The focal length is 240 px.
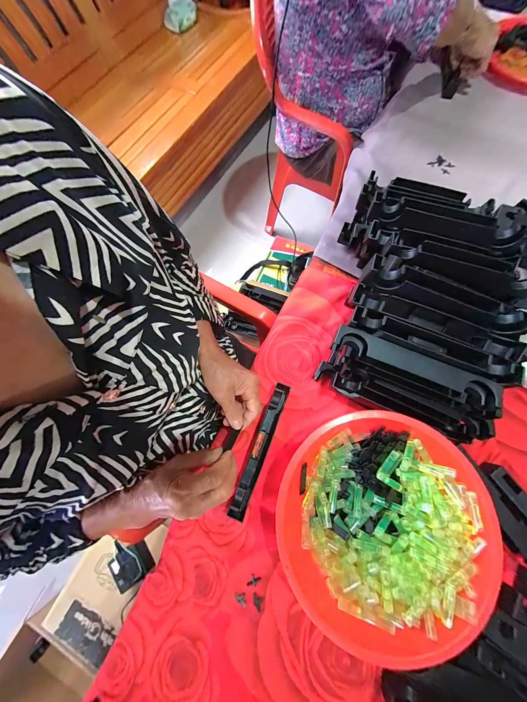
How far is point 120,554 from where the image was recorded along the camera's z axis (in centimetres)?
59.7

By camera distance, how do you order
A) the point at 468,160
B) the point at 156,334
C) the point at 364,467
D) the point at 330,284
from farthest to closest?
the point at 468,160 > the point at 330,284 > the point at 364,467 > the point at 156,334

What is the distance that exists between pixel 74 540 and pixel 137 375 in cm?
23.9

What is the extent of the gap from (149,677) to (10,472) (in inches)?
14.96

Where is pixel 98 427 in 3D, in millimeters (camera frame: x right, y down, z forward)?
(-140, 65, 205)

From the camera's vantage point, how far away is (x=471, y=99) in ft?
1.95

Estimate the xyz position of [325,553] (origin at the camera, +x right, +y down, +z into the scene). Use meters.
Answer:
(0.077, 0.253, 0.301)

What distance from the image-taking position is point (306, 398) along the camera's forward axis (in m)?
0.39

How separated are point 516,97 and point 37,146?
1007 mm

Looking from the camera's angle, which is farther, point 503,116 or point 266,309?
point 503,116

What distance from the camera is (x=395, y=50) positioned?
0.62 m

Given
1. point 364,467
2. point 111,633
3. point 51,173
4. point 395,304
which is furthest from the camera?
point 111,633

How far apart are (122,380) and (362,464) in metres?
0.32

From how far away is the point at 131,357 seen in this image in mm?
208

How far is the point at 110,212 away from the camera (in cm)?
20.0

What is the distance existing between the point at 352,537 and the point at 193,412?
10.41 inches

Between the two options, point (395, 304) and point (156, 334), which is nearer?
point (156, 334)

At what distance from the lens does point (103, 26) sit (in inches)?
40.28

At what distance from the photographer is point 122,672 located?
32.5 cm

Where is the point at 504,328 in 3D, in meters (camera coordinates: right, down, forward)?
(0.289, -0.026, 0.289)

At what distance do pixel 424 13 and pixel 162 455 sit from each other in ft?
2.75

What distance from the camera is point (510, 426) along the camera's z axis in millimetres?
381

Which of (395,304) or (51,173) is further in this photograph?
(395,304)
